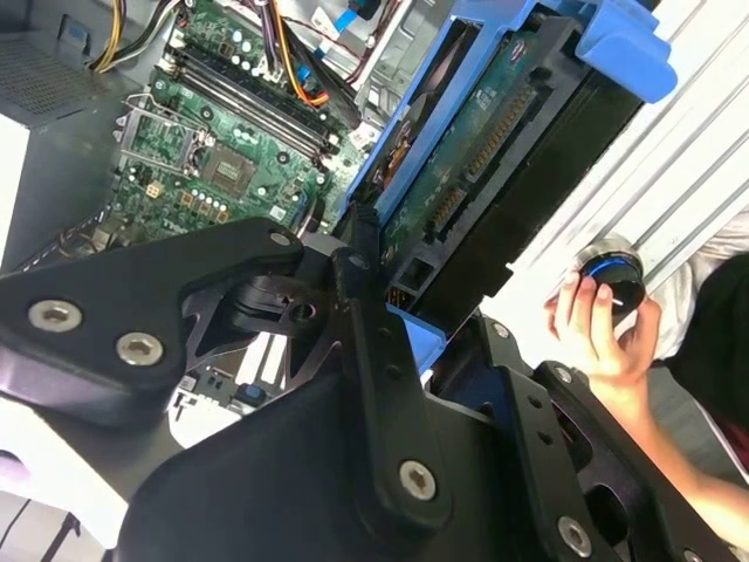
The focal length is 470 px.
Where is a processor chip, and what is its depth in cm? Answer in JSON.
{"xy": [227, 170], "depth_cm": 43.0}
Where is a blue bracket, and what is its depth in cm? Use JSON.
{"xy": [620, 46], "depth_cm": 8.3}
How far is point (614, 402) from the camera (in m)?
0.54
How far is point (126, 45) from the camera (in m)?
0.38
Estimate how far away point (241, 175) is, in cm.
43.1
